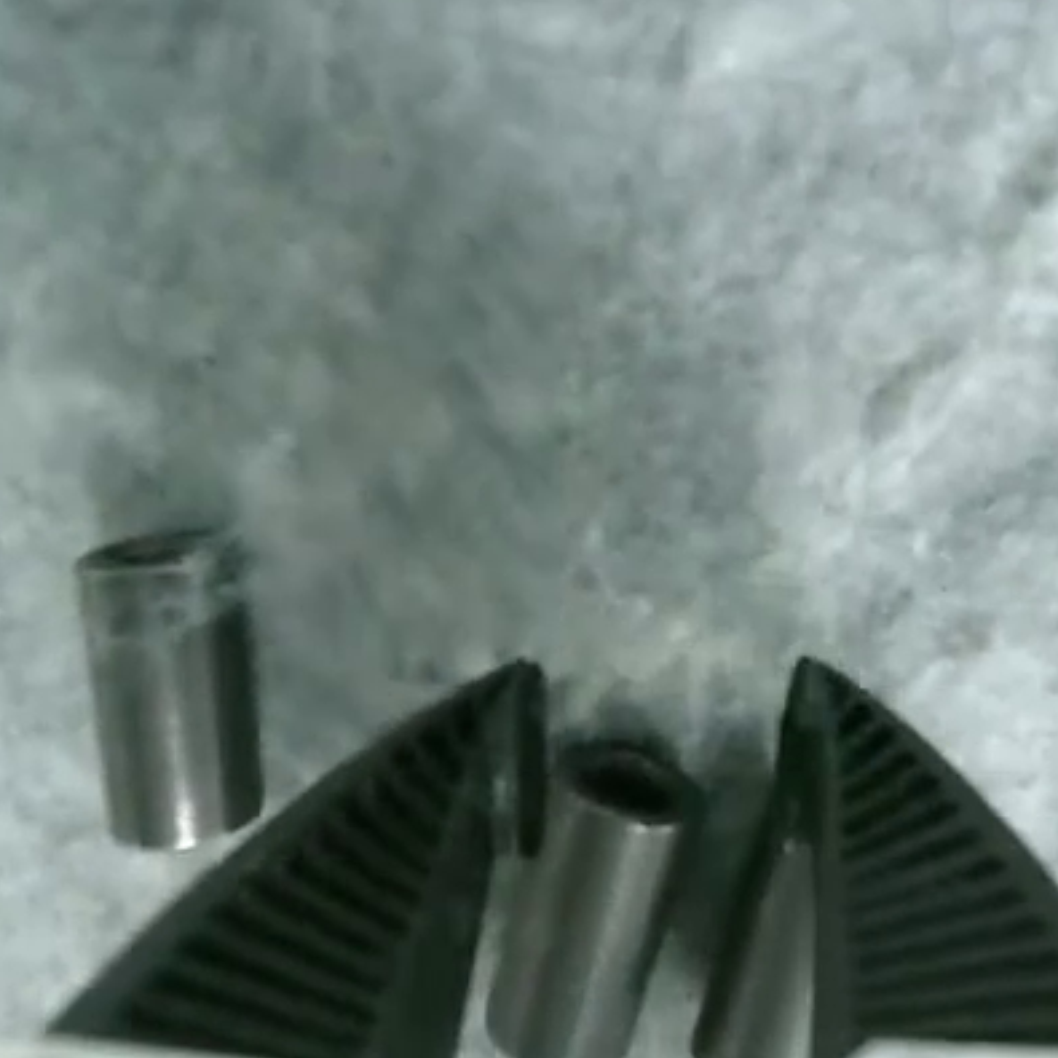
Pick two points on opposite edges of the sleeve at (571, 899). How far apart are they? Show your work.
Physical span ≈ 1.8 cm
Edge pixels: (515, 879), (664, 934)
Apparent span = √((664 − 515)² + (934 − 879)²) = 159 px
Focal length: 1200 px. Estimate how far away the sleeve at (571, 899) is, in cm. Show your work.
Depth = focal length × physical span / apparent span = 1200 × 1.8 / 159 = 13.6 cm
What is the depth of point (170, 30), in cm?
13.5
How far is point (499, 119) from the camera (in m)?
0.132
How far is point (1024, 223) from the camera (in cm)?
12.5
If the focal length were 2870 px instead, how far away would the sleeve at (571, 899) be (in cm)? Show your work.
Depth = focal length × physical span / apparent span = 2870 × 1.8 / 159 = 32.5 cm
